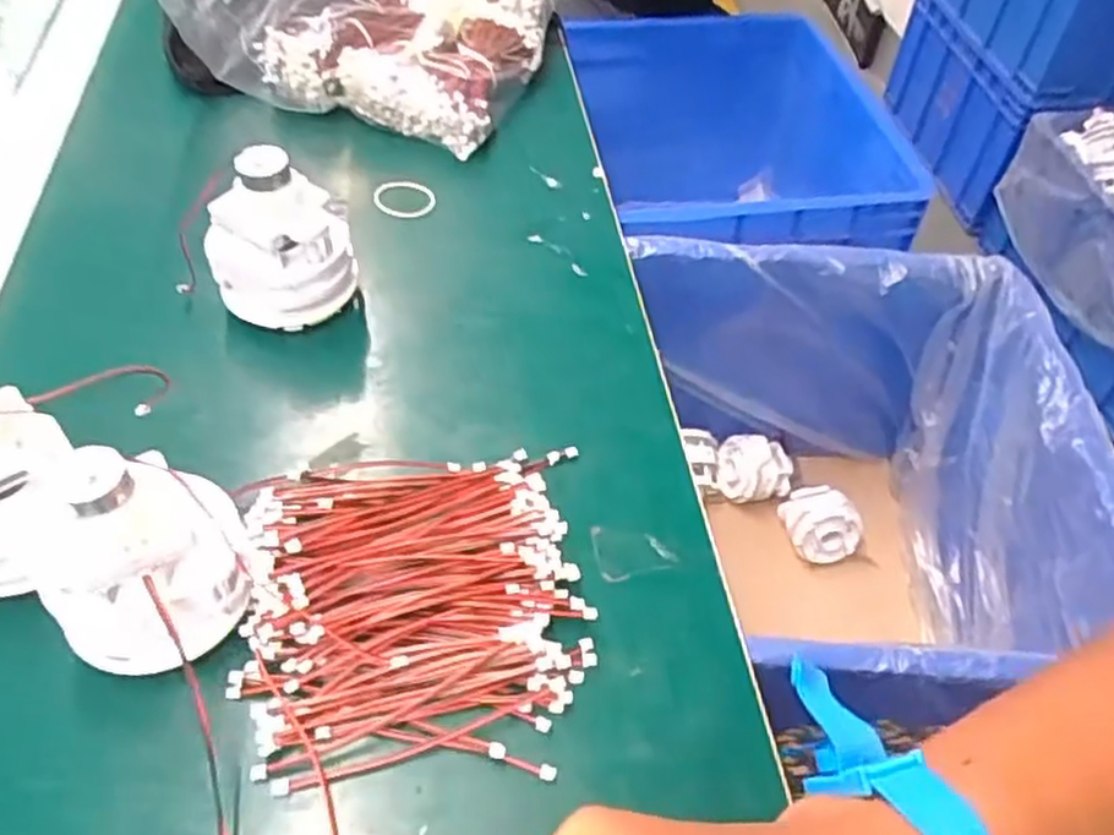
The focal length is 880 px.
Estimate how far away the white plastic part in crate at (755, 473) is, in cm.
95.9
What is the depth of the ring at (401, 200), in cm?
54.2
